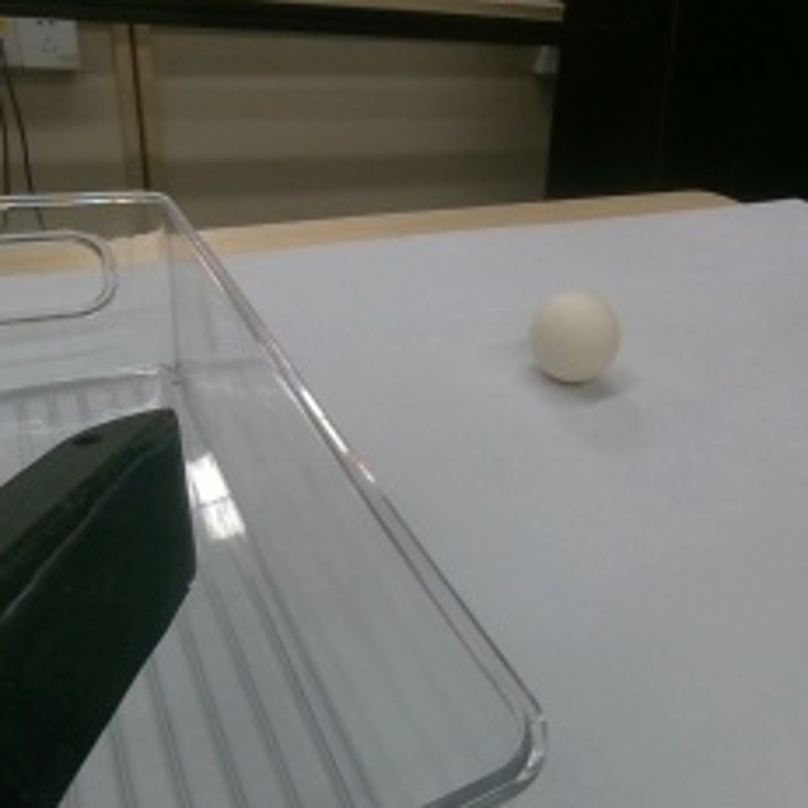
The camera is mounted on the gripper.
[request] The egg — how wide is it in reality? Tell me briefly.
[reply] Somewhere near 39 mm.
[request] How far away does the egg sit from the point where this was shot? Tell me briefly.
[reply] Looks like 320 mm.
